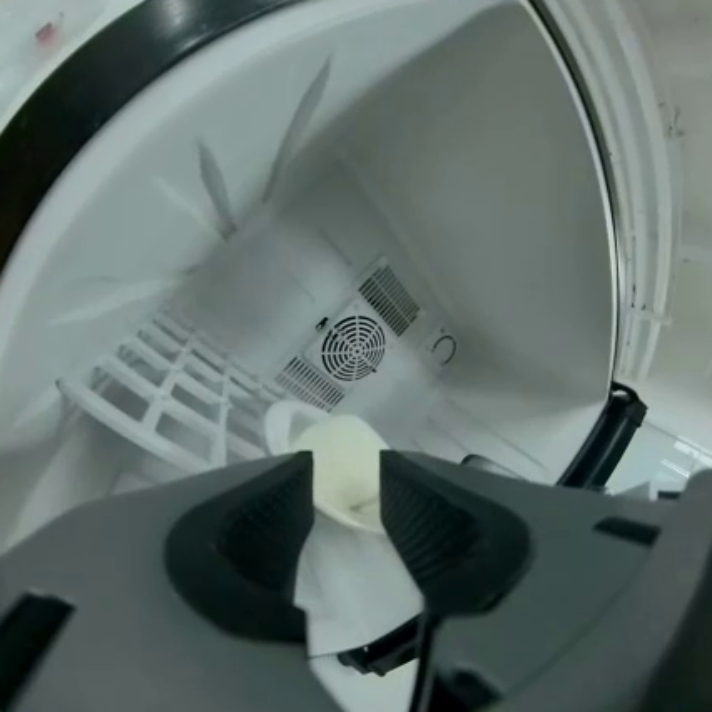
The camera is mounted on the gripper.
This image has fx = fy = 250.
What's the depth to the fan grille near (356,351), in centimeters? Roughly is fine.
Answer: Maybe 29 cm.
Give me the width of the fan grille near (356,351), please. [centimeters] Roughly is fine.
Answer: Roughly 8 cm.
